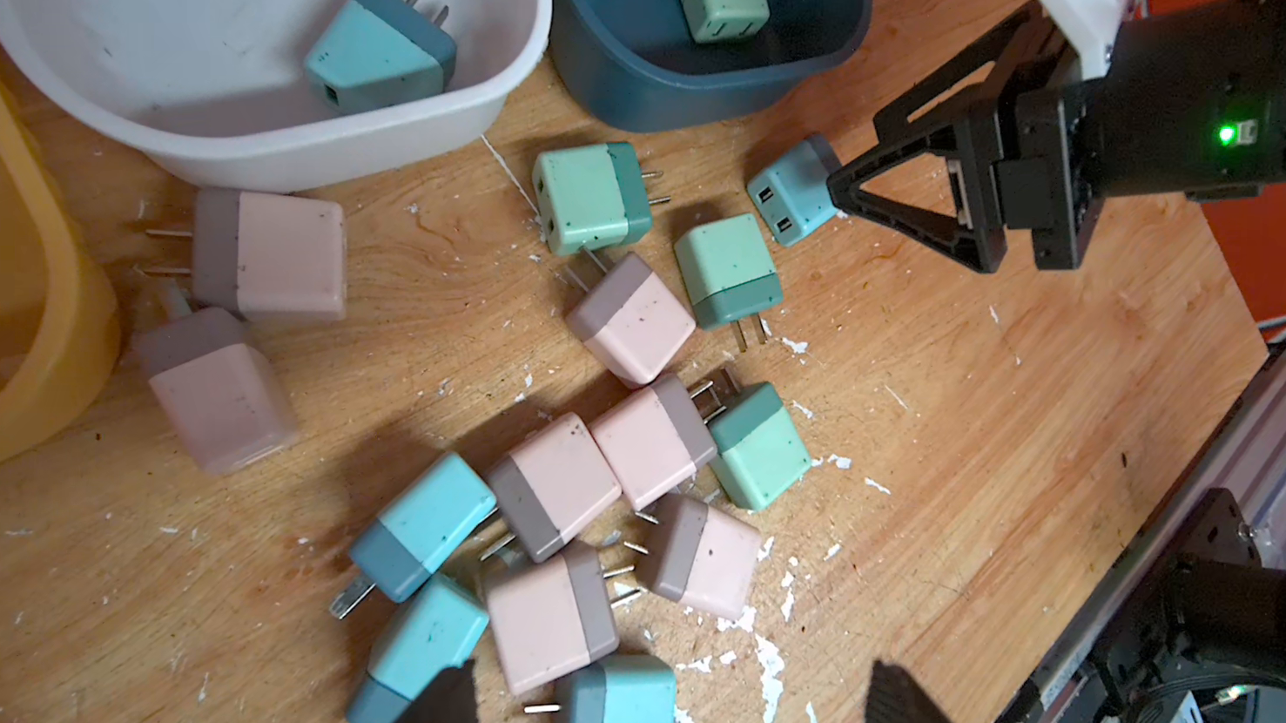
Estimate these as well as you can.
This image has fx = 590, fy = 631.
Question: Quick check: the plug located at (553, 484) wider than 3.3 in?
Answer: no

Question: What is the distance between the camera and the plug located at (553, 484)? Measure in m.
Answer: Roughly 0.23 m from the viewpoint.

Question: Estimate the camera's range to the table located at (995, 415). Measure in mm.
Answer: 375 mm, roughly.

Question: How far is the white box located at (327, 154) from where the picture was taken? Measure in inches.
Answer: The depth is 8 in.

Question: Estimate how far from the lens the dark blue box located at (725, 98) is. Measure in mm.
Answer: Somewhere near 273 mm.

